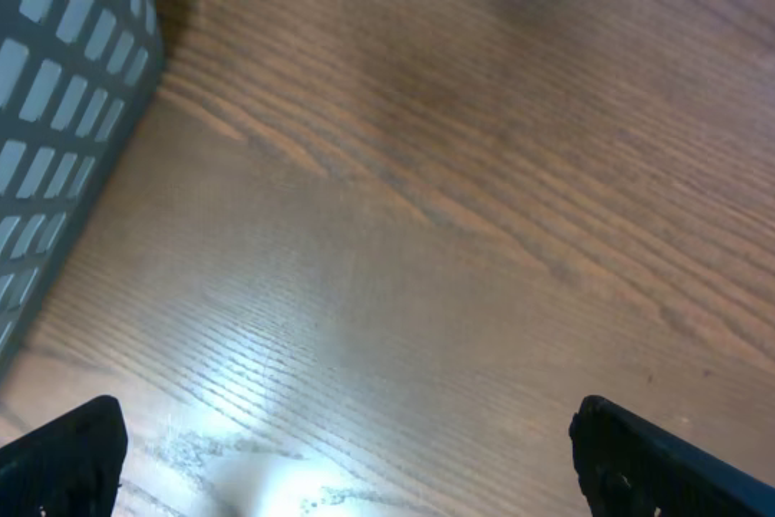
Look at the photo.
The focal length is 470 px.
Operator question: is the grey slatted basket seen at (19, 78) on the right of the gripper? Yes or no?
No
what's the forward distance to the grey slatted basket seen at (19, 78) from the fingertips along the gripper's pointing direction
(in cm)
11.8 cm
